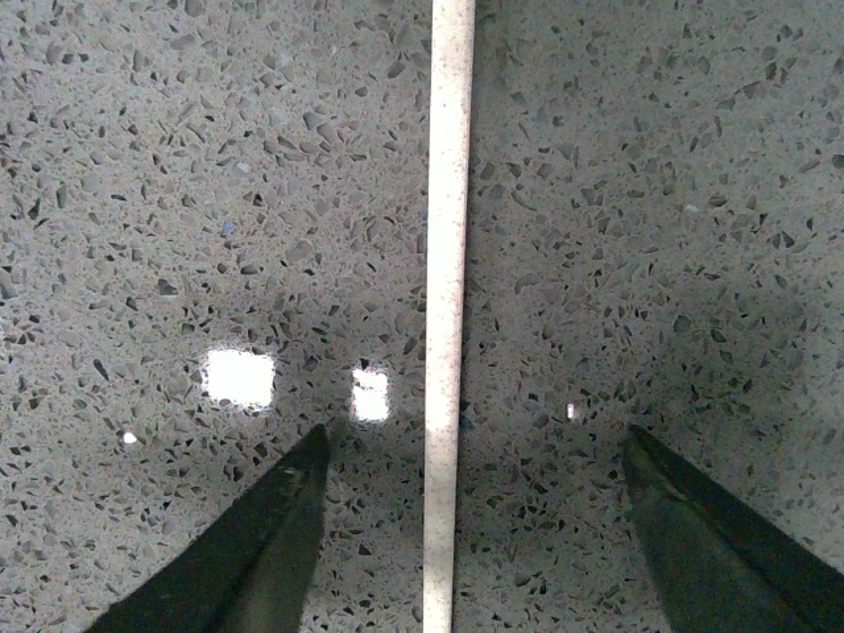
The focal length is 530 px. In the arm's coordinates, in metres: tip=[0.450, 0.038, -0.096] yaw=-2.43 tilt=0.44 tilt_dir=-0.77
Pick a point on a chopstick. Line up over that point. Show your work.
Chopstick: pixel (447, 317)
Where the gripper would land: (463, 440)
Error right in the image ≈ -0.005 m
Error up in the image ≈ 0.024 m
Image right, in the arm's axes = (cos(yaw), sin(yaw)) = (cos(-2.43), sin(-2.43)) = (-0.757, -0.653)
Image up, in the arm's axes = (-sin(yaw), cos(yaw)) = (0.653, -0.757)
Move = error right × image right + error up × image up = -0.005 × (-0.757, -0.653) + 0.024 × (0.653, -0.757) = (0.019, -0.015) m
New position = tip + move = (0.450, 0.038) + (0.019, -0.015) = (0.469, 0.023) m
Length of the move = √(0.019² + (-0.015)²) = 0.024 m
Already lined up (within 0.02 m)? 0.024 ≥ 0.02, so no
